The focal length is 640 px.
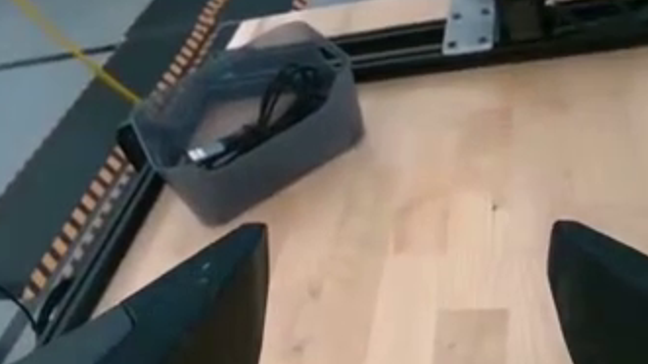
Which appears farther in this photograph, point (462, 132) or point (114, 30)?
point (114, 30)

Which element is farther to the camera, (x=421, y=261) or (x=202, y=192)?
(x=202, y=192)

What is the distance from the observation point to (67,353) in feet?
0.219

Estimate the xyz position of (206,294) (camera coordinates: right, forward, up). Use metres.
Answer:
(-0.014, 0.080, -0.014)

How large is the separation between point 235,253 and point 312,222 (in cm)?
45.8

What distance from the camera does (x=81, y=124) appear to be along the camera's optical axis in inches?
103.33

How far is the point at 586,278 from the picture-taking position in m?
0.092

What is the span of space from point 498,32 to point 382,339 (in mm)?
344

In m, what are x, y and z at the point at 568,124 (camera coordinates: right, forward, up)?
(0.210, 0.531, 0.050)

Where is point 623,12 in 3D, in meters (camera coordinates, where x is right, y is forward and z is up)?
(0.289, 0.587, 0.163)

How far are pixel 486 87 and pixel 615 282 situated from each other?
545 millimetres

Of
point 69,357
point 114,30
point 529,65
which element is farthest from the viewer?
point 114,30

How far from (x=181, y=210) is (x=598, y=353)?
56.1 centimetres

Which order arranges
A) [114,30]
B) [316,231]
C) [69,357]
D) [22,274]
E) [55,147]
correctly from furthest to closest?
1. [114,30]
2. [55,147]
3. [22,274]
4. [316,231]
5. [69,357]

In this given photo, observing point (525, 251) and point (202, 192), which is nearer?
point (525, 251)

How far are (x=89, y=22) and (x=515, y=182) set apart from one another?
3.362m

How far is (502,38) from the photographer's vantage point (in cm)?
61.6

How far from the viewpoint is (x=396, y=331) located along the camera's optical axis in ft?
1.459

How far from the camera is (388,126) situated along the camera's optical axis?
61.2cm

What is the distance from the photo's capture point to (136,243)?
609 millimetres

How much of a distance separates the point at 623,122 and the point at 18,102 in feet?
9.769

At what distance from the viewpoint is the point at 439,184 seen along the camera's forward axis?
1.745 feet

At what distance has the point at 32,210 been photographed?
2.280m
